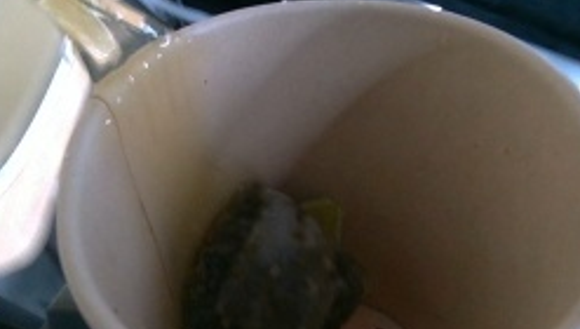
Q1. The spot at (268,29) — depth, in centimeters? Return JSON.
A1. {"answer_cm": 9.5}

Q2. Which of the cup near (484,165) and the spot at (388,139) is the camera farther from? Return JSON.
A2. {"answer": "spot at (388,139)"}

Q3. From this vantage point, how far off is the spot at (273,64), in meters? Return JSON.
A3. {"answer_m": 0.100}

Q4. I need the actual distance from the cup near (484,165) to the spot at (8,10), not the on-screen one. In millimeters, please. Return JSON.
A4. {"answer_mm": 128}

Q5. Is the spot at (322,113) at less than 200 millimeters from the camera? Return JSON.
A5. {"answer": true}

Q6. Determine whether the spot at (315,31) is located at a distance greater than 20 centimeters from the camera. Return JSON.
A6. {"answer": false}

